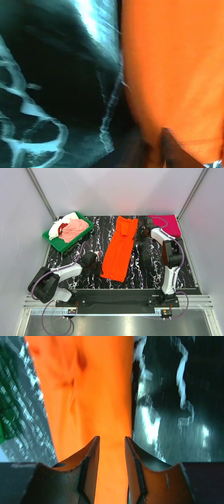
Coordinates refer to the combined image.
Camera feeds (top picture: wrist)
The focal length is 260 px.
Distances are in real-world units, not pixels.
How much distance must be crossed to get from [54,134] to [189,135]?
0.265 ft

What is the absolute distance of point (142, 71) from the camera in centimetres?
13.2

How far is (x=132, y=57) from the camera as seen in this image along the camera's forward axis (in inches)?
5.04

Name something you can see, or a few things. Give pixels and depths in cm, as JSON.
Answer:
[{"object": "orange cloth", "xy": [219, 39], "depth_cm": 14.1}]

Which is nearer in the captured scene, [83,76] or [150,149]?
[83,76]

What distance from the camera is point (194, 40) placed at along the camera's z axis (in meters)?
0.137

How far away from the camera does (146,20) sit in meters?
0.123

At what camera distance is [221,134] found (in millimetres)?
167

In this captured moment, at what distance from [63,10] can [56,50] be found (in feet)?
0.056

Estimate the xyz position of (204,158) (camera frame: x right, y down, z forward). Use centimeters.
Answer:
(6.3, 5.1, 16.9)

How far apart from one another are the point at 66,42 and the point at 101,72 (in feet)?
0.071

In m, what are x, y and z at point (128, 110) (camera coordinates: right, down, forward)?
(0.009, 0.014, 0.142)

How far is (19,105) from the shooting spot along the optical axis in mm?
124

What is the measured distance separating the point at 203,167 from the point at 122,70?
0.065 meters

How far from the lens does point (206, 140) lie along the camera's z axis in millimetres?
164

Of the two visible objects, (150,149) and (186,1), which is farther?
(150,149)

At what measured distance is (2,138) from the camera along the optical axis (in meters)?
0.128
